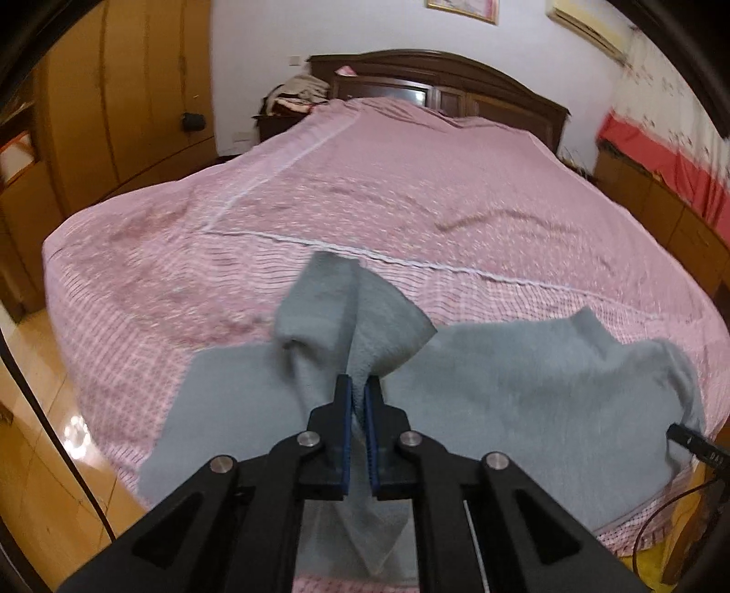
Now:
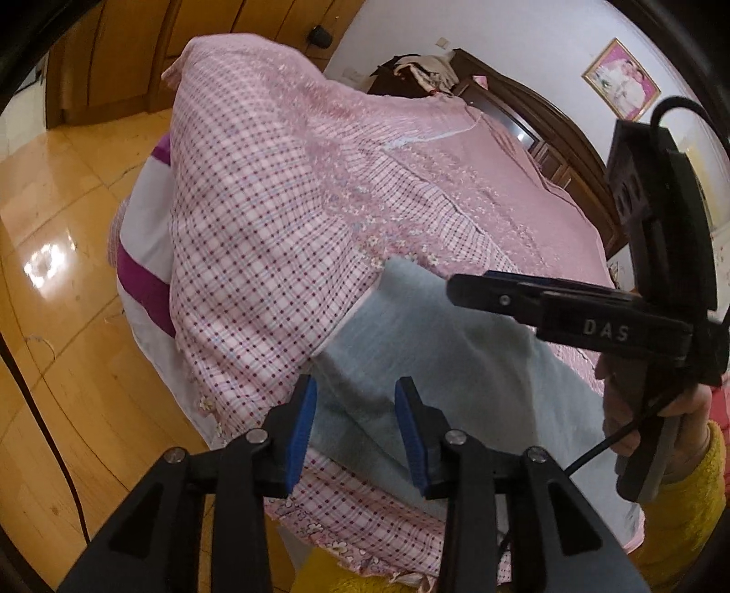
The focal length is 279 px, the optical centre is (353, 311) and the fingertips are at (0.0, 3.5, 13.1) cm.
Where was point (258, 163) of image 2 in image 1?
[83, 337]
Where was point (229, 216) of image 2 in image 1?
[82, 381]
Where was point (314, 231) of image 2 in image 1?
[137, 356]
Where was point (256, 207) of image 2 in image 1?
[91, 367]
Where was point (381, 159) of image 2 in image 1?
[195, 246]
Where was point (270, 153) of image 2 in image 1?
[88, 323]
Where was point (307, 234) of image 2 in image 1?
[131, 362]
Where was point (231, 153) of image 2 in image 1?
[70, 339]
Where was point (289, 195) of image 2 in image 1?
[109, 343]
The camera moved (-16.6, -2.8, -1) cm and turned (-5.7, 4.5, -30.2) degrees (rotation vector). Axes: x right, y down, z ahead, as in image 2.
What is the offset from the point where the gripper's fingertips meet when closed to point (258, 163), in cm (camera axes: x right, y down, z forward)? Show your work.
Match in image 1: (83, 337)
Lens distortion: too large to triangulate
Depth ≈ 14.3 cm
Right of the camera ≈ -5.7 cm
Down from the camera ≈ -8.9 cm
Offset = (right, down, depth) - fingertips = (-5.7, -8.9, 14.3) - (0.0, 3.5, 13.1) = (-5.7, -12.4, 1.2) cm
Between the fingers? no
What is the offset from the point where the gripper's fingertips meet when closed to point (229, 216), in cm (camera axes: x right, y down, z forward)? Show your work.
Match in image 1: (82, 381)
Lens distortion: too large to triangulate
Depth ≈ 13.7 cm
Right of the camera ≈ -6.9 cm
Down from the camera ≈ -5.3 cm
Offset = (right, down, depth) - fingertips = (-6.9, -5.3, 13.7) - (0.0, 3.5, 13.1) = (-6.9, -8.8, 0.6) cm
Between the fingers? no
